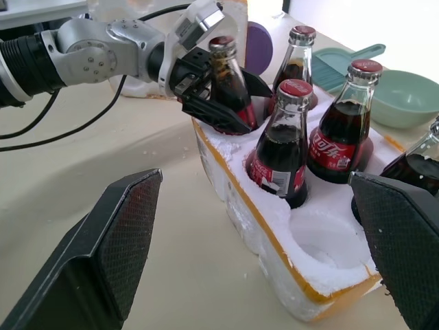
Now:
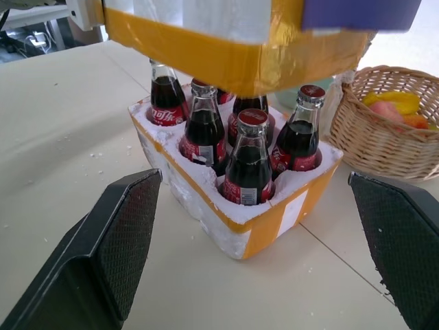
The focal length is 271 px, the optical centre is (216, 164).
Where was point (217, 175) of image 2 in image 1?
[291, 209]
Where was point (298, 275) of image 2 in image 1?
out of view
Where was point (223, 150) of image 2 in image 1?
[301, 178]
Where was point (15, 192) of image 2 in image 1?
[62, 184]
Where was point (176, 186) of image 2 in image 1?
[235, 210]
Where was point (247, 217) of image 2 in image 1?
[333, 287]
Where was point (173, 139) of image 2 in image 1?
[239, 153]
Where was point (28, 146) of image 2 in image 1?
[82, 135]
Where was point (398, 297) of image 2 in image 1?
on the gripper
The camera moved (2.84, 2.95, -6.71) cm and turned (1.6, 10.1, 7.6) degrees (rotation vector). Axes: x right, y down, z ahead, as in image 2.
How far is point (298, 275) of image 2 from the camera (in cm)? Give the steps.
Same point in image 1: out of view, so can't triangulate
Depth by eye: about 32.0 cm
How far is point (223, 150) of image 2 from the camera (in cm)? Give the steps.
Same point in image 1: (301, 178)
Lens distortion: small
Without the rotation = (301, 178) rotated by (-1.6, -10.1, -7.6) degrees = (253, 177)
Disparity in x = 253 - 223 = 30 px
Pixels from centre = 253 - 216 = 37 px
Depth = (focal length * move right - pixels from centre * move ahead) / disparity = (271 * 2.84 - 37 * (-6.71)) / 30 = (769.64 - (-248.27)) / 30 = 1017.91 / 30 = 33.9 cm
